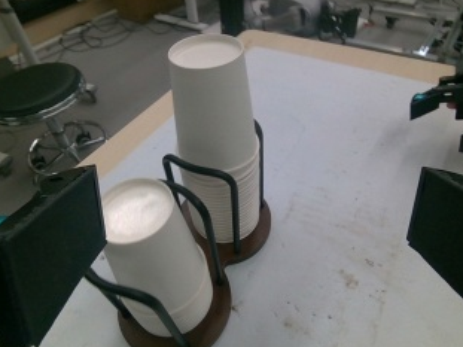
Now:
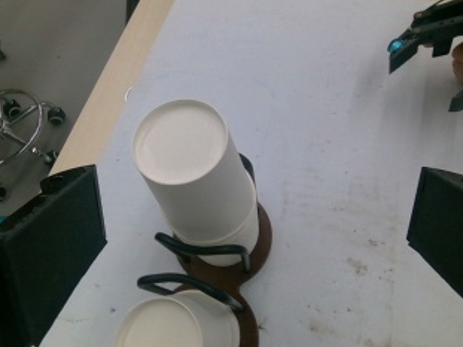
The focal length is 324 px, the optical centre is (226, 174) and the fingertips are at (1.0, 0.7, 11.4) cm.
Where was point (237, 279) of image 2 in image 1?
[225, 256]
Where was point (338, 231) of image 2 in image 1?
[336, 244]
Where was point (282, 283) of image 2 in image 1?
[267, 275]
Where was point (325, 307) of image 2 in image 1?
[305, 308]
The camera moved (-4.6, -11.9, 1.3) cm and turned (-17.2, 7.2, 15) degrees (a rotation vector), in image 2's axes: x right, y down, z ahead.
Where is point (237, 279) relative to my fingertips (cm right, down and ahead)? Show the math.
In image 1: (225, 256)
Lens distortion: small
Without the rotation = (225, 256) rotated by (17.2, -7.2, -15) degrees = (193, 161)
Shift in y = 161 - 279 = -118 px
Pixels from centre = 161 - 174 = -13 px
Depth = (focal length · move down - pixels from centre · move ahead) / shift = (324 · (-11.9) - (-13) · 1.3) / (-118) = (-3855.6 - (-16.9)) / (-118) = -3838.7 / (-118) = 32.5 cm
Right of the camera = (x - centre x) · depth / focal length = (237 - 226) · 32.5 / 324 = 1.1 cm
Down from the camera = (y - centre y) · depth / focal length = (279 - 174) · 32.5 / 324 = 10.5 cm
From the fingertips = (right, down, depth) - fingertips = (1.1, 10.5, 32.5) - (1.0, 0.7, 11.4) = (0.1, 9.8, 21.1) cm
Would the fingertips close on that exact spot? no
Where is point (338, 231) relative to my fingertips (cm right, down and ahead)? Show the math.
In image 1: (336, 244)
Lens distortion: small
Without the rotation = (336, 244) rotated by (17.2, -7.2, -15) degrees = (293, 122)
Shift in y = 122 - 231 = -109 px
Pixels from centre = 122 - 174 = -52 px
Depth = (focal length · move down - pixels from centre · move ahead) / shift = (324 · (-11.9) - (-52) · 1.3) / (-109) = (-3855.6 - (-67.6)) / (-109) = -3788 / (-109) = 34.8 cm
Right of the camera = (x - centre x) · depth / focal length = (338 - 226) · 34.8 / 324 = 12.0 cm
Down from the camera = (y - centre y) · depth / focal length = (231 - 174) · 34.8 / 324 = 6.1 cm
From the fingertips = (right, down, depth) - fingertips = (12.0, 6.1, 34.8) - (1.0, 0.7, 11.4) = (11.0, 5.4, 23.4) cm
Would the fingertips close on that exact spot? no
